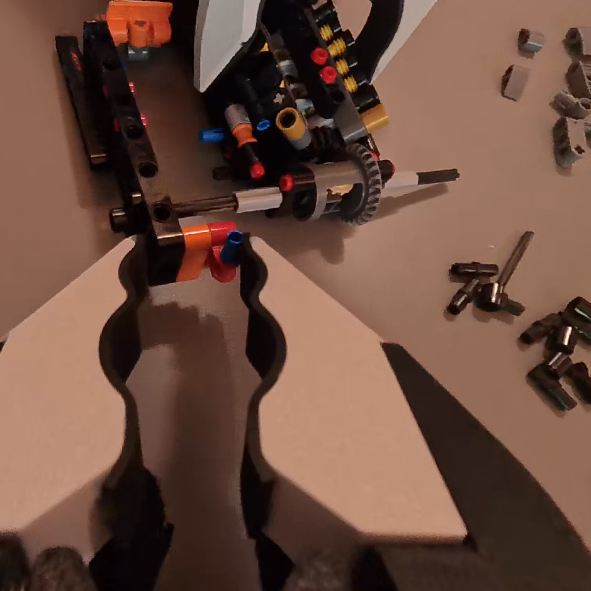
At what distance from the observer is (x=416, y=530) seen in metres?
0.068

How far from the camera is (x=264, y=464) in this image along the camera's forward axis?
0.073 meters

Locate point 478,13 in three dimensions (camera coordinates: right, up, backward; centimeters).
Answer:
(8.4, 13.8, -27.0)

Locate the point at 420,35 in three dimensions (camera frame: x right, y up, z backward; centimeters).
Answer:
(5.4, 12.1, -25.3)

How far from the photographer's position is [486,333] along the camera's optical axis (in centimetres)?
20.0

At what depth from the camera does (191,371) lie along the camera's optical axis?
160mm

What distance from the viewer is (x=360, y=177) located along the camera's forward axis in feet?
0.582

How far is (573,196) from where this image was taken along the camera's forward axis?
9.37 inches

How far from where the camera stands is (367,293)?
191mm

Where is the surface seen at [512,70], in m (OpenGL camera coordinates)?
(0.092, 0.101, -0.251)

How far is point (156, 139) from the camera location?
0.189 m

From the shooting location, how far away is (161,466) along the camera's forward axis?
0.147 meters
